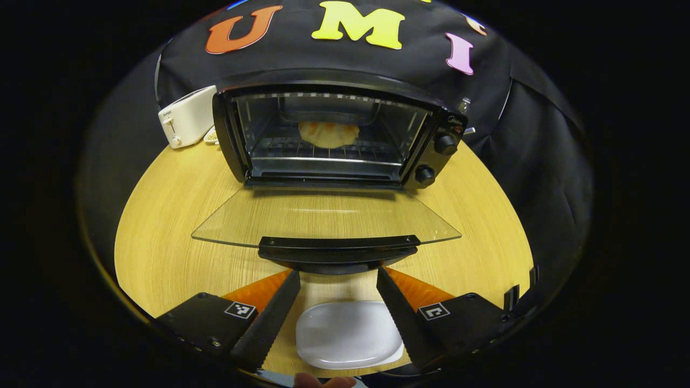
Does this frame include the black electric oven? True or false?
true
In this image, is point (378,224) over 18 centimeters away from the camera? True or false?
true
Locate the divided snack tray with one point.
not found
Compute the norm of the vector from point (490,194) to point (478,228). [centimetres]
15.9
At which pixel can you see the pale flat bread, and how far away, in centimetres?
(329,134), 23.6 centimeters
